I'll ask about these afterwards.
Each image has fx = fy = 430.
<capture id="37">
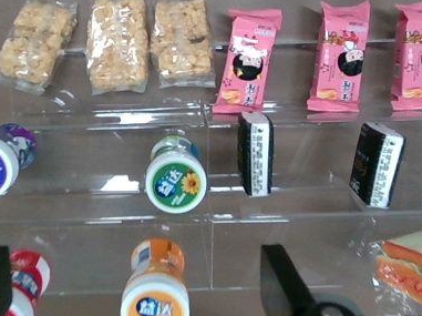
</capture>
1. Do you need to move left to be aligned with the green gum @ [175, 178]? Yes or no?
No.
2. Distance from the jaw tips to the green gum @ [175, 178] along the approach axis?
0.222 m.
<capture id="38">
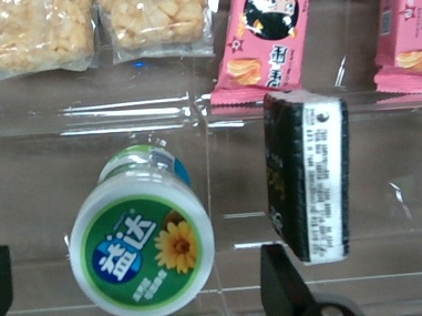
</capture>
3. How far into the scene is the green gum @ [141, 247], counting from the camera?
0.158 m.
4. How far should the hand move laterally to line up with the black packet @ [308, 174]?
Right: 0.072 m.
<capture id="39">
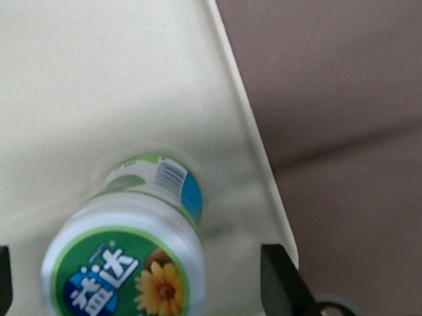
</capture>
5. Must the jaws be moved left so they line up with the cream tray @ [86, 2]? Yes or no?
Yes.
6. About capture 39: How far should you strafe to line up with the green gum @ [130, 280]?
Left: 0.002 m.
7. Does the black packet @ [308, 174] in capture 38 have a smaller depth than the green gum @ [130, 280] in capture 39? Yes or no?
No.
